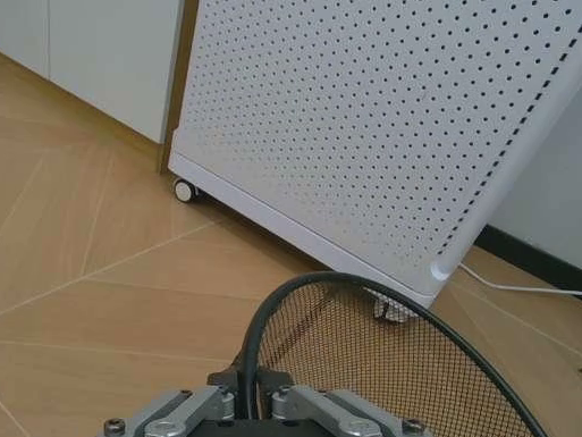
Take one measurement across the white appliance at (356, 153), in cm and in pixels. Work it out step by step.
Actual span ≈ 60.9 cm
Endpoints: (170, 153), (533, 153)
Apparent span = 533 - 170 = 363 px
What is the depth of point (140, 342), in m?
0.610
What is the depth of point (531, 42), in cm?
48.9
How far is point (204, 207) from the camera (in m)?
0.952
